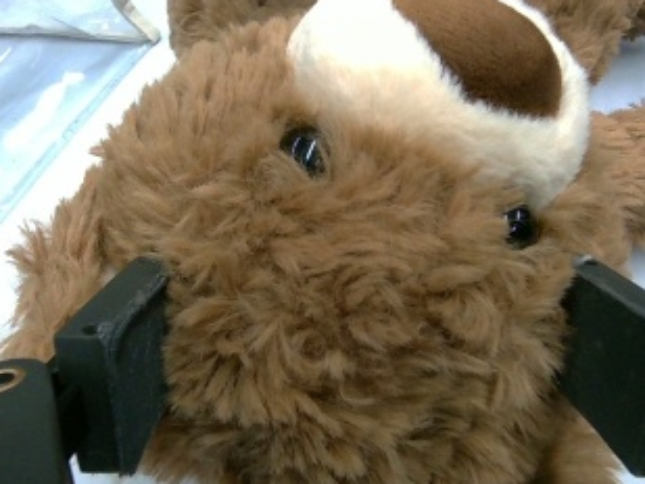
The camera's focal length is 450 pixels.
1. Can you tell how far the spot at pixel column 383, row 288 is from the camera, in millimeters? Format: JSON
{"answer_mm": 75}
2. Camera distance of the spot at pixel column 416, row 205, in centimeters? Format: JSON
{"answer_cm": 7.8}
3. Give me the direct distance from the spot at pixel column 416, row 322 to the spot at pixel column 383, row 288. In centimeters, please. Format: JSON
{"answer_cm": 0.8}
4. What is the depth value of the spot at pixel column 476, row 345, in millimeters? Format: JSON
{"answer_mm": 77}
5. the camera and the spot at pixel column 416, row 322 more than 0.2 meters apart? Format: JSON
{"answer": false}
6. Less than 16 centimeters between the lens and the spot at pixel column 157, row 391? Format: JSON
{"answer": true}
